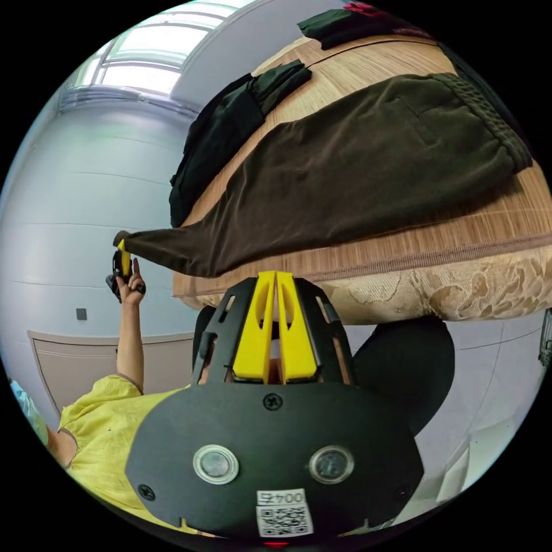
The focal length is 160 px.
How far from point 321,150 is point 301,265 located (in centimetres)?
21.1

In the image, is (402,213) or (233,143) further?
(233,143)

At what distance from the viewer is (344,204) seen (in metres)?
0.196

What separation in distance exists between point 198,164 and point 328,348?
81.9 centimetres

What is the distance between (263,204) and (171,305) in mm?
1509

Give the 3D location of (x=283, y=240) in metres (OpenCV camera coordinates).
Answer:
(0.012, -0.072, 0.279)

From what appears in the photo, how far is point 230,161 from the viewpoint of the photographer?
51.1 cm

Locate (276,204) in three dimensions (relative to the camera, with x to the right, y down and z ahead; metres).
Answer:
(0.000, -0.145, 0.289)

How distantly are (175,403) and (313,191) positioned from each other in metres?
0.285

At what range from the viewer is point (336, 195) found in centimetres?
20.4

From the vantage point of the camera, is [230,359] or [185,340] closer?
[230,359]

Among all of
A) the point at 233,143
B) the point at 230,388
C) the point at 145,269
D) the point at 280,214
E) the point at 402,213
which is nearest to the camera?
the point at 230,388

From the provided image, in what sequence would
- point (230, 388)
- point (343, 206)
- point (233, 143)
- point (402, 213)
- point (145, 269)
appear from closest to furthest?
point (230, 388) → point (402, 213) → point (343, 206) → point (233, 143) → point (145, 269)

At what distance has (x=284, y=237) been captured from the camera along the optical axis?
27.8 centimetres

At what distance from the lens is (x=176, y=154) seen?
4.272ft

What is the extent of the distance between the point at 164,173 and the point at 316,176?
1879mm

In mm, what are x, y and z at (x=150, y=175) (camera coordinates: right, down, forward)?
(-1294, -1082, 1123)

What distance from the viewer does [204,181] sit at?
61.8 centimetres

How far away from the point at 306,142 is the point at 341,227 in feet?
0.668

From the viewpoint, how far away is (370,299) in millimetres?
198

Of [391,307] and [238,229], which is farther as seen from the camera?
[238,229]

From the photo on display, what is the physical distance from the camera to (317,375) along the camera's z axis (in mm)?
61

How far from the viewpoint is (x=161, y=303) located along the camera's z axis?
129.0 centimetres
